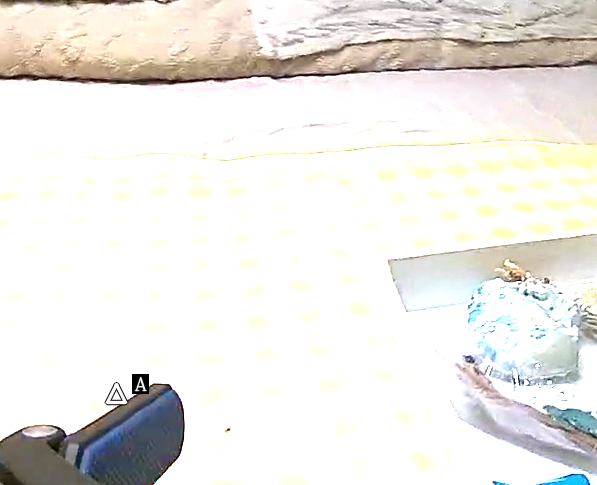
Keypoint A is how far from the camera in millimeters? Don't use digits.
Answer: Four hundred twenty-seven millimetres
